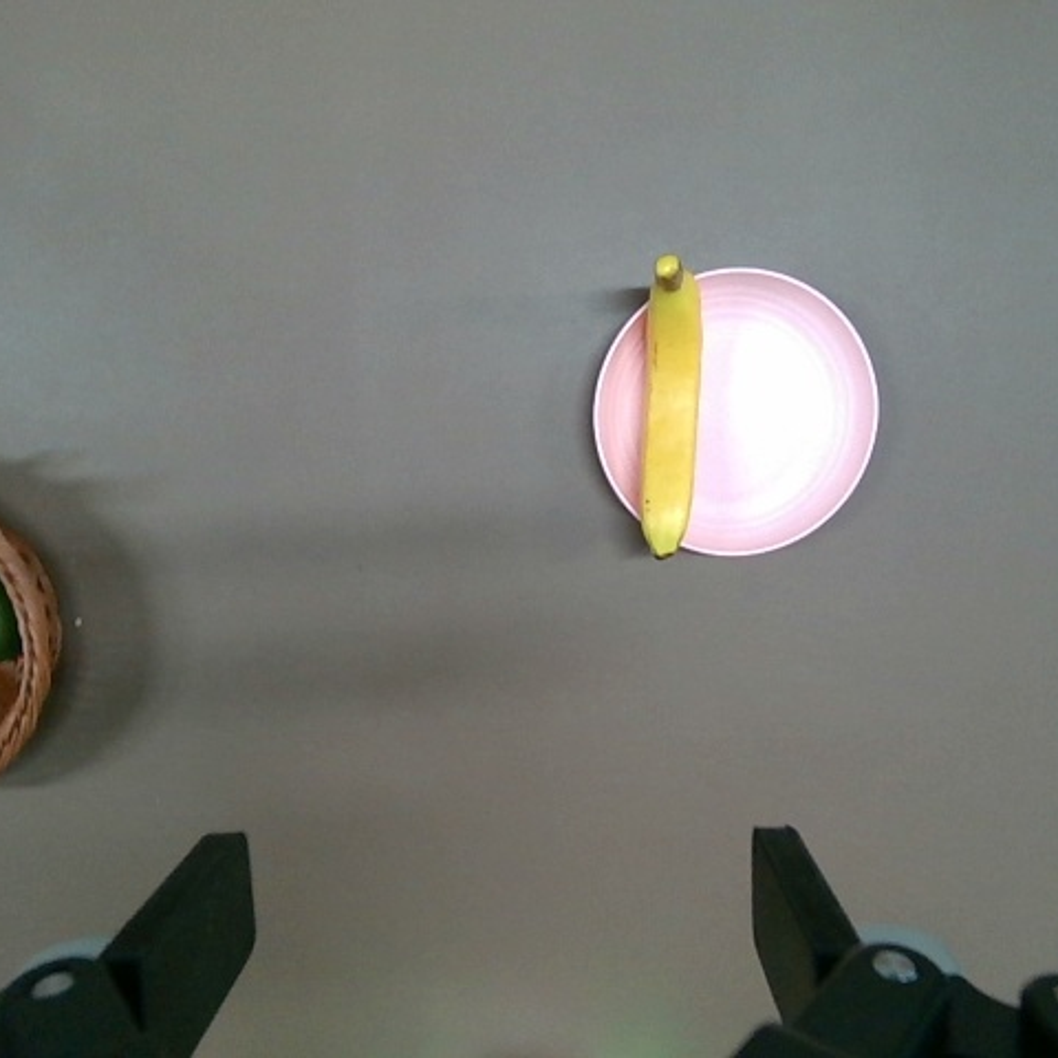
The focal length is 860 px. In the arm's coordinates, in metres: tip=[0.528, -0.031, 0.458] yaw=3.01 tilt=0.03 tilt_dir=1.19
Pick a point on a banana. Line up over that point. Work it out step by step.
Banana: at (673, 314)
Spot straight below the gripper: (542, 522)
Offset right in the picture ≈ 0.085 m
Offset up in the picture ≈ 0.140 m
Picture right, in the arm's axes = (cos(yaw), sin(yaw)) = (cos(3.01), sin(3.01)) = (-0.991, 0.131)
Picture up, in the arm's axes = (-sin(yaw), cos(yaw)) = (-0.131, -0.991)
Move = offset right × picture right + offset up × picture up = 0.085 × (-0.991, 0.131) + 0.140 × (-0.131, -0.991) = (-0.103, -0.128) m
New position = tip + move = (0.528, -0.031) + (-0.103, -0.128) = (0.425, -0.159) m
Distance to move = √((-0.103)² + (-0.128)²) = 0.164 m
Lined up already (within 0.02 m)? 0.164 ≥ 0.02, so no
